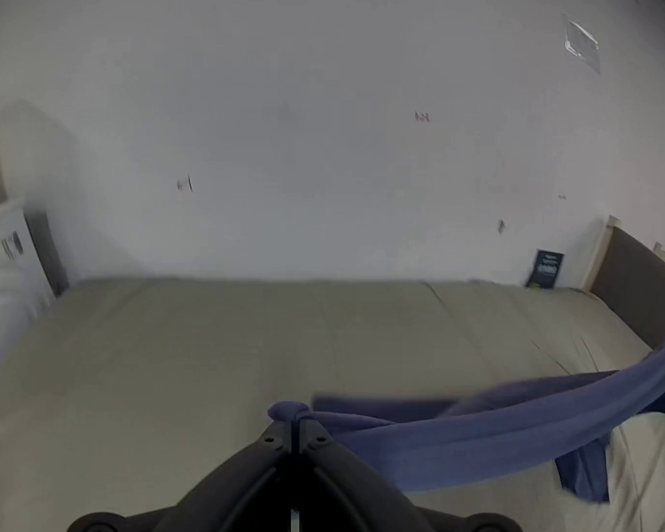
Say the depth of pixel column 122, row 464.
0.237 metres
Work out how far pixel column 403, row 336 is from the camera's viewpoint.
0.563 metres
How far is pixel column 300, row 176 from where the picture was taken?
0.705 metres
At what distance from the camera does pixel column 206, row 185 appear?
0.689 metres
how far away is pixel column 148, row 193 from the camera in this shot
0.676 metres
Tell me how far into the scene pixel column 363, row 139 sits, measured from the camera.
0.673 metres
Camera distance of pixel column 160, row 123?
0.594 metres
